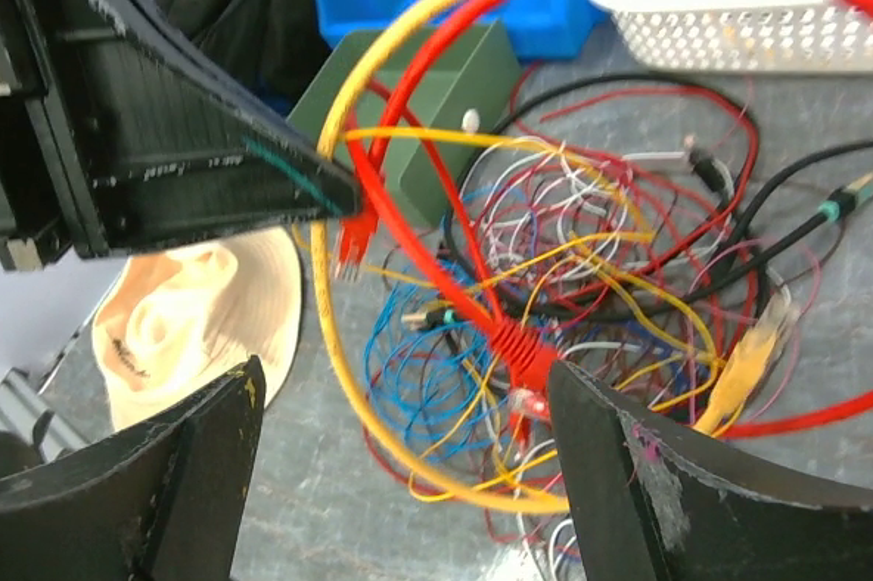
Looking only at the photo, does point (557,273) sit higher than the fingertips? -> yep
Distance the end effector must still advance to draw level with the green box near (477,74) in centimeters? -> 38.1 cm
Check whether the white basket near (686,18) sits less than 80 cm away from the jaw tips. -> yep
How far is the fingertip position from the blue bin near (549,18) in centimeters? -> 43.0 cm
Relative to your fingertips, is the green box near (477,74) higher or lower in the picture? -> higher
